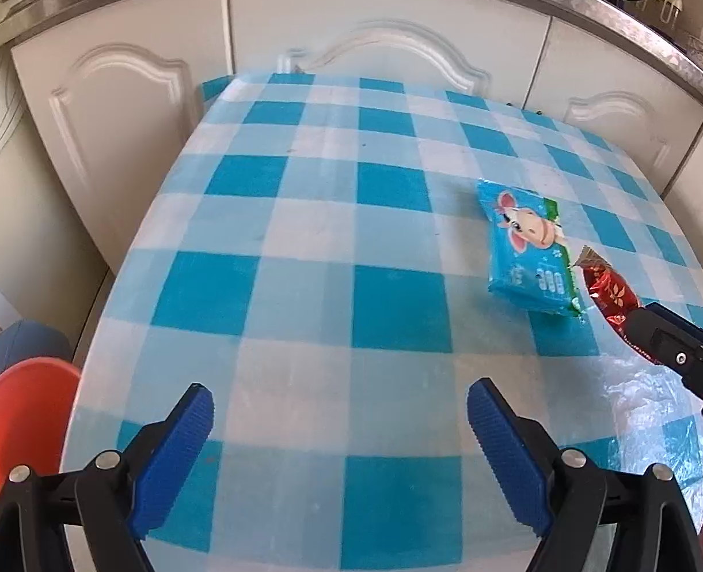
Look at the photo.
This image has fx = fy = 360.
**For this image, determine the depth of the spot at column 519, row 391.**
~17.4 centimeters.

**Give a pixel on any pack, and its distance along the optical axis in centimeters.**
column 529, row 254, 21.9 centimeters

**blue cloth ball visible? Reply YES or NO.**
NO.

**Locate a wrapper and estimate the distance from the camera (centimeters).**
column 606, row 294, 14.8 centimeters

